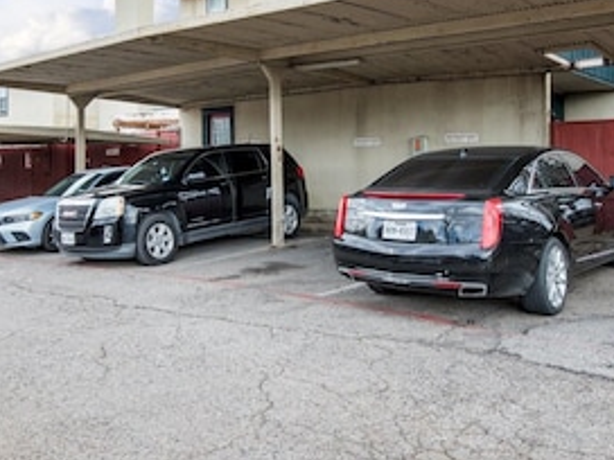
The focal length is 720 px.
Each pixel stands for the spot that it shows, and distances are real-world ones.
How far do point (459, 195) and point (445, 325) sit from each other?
3.83 ft

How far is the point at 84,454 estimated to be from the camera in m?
3.86

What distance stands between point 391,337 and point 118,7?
16.7 m

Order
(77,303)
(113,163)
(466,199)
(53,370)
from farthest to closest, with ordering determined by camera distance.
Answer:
(113,163)
(77,303)
(466,199)
(53,370)

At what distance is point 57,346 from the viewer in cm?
608

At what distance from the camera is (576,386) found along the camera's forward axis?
16.5 ft

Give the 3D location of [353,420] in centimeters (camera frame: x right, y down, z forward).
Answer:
(26, 111, 439)

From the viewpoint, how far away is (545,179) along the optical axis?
735 cm

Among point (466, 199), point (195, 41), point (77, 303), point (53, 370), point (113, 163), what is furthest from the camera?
point (113, 163)

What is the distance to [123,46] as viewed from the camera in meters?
11.0

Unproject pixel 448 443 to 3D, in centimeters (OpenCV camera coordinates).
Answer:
(75, 113, 408)

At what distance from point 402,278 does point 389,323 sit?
1.45 feet

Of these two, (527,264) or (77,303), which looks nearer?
(527,264)

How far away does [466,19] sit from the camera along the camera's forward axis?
9431mm

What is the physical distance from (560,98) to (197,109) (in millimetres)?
9626

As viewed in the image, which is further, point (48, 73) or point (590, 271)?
point (48, 73)

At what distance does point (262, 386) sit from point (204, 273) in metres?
4.87

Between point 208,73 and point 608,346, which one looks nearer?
point 608,346

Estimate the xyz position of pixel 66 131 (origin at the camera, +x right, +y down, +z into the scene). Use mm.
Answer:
(-6784, -2780, 19477)

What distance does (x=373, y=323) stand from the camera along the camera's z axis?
22.0 feet

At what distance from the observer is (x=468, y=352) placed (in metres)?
5.75

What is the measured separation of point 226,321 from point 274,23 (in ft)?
15.3

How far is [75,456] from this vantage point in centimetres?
383
